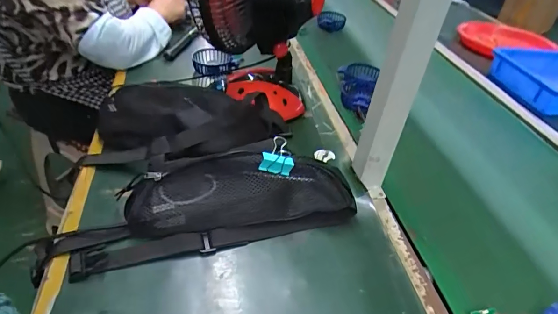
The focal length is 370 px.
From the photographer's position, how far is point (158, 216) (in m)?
0.45

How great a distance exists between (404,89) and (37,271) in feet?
1.62

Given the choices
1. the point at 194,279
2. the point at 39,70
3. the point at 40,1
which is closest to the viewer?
the point at 194,279

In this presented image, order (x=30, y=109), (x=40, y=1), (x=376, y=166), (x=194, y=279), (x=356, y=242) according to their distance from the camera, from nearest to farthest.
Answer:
(x=194, y=279), (x=356, y=242), (x=376, y=166), (x=40, y=1), (x=30, y=109)

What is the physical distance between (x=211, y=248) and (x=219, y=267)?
0.03m

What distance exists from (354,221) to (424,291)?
0.383 feet

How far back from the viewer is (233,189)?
1.546ft

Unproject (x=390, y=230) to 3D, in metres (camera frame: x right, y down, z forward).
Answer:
(0.149, 0.098, 0.493)

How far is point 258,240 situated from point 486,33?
1090 mm

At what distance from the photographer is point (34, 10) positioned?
0.68m

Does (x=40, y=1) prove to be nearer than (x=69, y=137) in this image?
Yes

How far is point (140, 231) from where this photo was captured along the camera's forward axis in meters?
0.45

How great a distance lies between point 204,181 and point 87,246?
0.512 ft

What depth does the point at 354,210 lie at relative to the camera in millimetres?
490

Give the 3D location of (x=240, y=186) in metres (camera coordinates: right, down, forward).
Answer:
(-0.049, 0.037, 0.471)

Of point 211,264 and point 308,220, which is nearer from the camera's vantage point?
point 211,264

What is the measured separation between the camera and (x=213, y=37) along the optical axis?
0.63 m

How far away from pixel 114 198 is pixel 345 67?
56.8cm

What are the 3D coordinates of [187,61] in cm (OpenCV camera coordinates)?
(-20.6, -21.4, 82.6)

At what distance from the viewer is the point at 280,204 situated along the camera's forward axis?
481mm

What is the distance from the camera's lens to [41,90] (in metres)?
0.86

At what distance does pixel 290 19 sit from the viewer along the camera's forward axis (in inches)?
23.91
